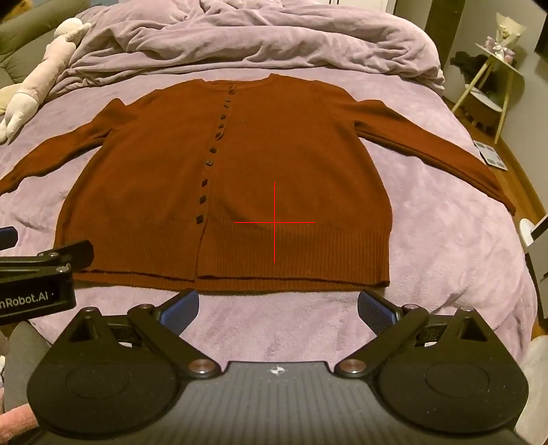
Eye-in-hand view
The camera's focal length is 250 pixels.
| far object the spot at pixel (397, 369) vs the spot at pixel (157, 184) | the spot at pixel (157, 184) |
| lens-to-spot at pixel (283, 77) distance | 535 mm |
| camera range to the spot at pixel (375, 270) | 261 mm |
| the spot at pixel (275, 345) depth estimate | 238 mm |
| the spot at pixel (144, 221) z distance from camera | 289 mm |
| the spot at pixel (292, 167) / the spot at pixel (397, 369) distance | 327 mm |
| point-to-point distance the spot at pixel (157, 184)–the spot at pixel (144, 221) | 64 mm |
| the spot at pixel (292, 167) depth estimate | 354 mm |
